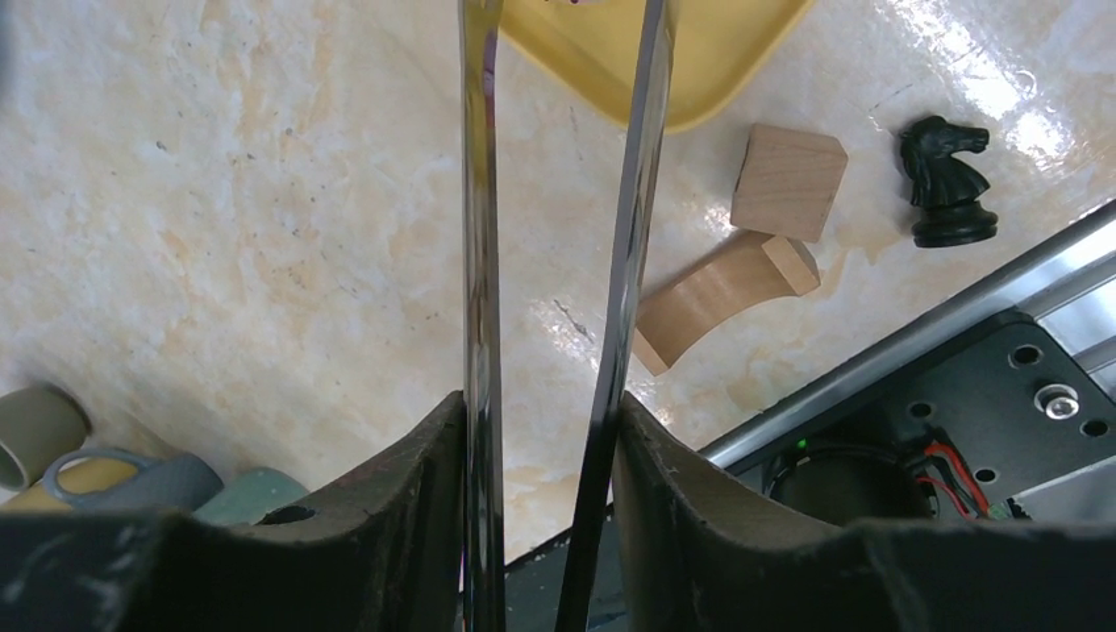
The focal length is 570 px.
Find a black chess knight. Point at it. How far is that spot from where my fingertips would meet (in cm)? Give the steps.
Where the fingertips would meet: pixel (543, 398), depth ≈ 14.9 cm
Black chess knight: pixel (945, 178), depth ≈ 18.4 cm
Forward = object depth - fingertip depth = 18.4 - 14.9 = 3.5 cm
Right of the fingertips ≈ 13.0 cm
Down from the fingertips ≈ -6.7 cm
Total distance = √(forward² + right² + down²) = √(3.5² + 13.0² + (-6.7)²) = 15.0 cm
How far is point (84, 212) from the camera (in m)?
0.33
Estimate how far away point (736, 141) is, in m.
0.21
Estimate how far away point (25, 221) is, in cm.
35.0
